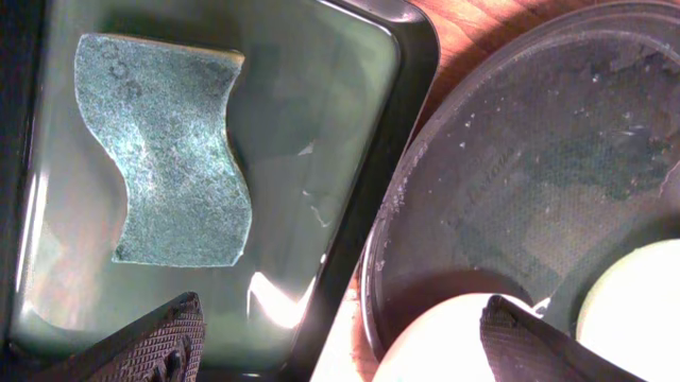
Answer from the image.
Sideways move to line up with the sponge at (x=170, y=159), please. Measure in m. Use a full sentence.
Compared with the fingertips, the sponge at (x=170, y=159) sits off to the side by 0.086 metres left.
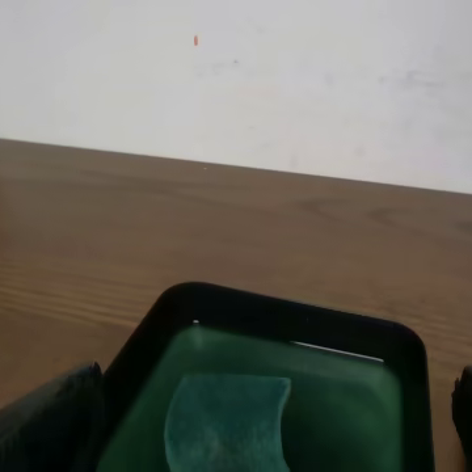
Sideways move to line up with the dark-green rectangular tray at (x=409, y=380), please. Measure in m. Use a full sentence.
Compared with the fingertips, the dark-green rectangular tray at (x=409, y=380) sits off to the side by 0.087 metres right.
